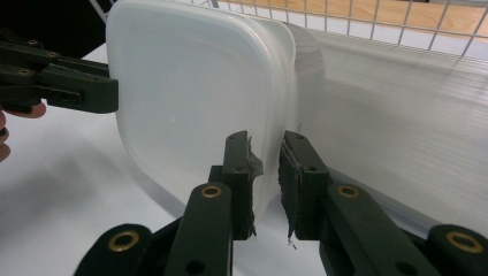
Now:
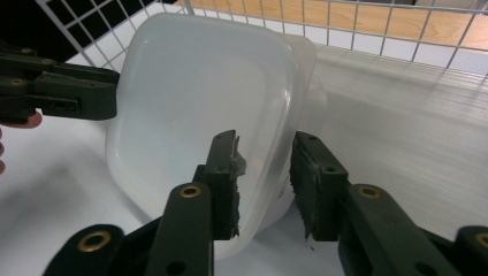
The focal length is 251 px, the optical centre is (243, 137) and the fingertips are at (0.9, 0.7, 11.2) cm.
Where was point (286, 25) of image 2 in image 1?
[308, 17]
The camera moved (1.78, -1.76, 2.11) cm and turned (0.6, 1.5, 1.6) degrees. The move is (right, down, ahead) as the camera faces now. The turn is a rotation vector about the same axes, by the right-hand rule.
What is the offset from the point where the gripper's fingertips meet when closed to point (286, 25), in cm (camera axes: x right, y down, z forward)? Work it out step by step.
In image 1: (308, 17)
Lens distortion: small, but the parallax is too slight for a reliable depth
Depth by eye ≈ 30.9 cm
Right of the camera = (x - centre x) * depth / focal length = (286 - 243) * 30.9 / 251 = 5.3 cm
Down from the camera = (y - centre y) * depth / focal length = (25 - 137) * 30.9 / 251 = -13.8 cm
From the fingertips = (right, down, depth) - fingertips = (5.3, -13.8, 30.9) - (0.9, 0.7, 11.2) = (4.4, -14.5, 19.7) cm
Between the fingers? no
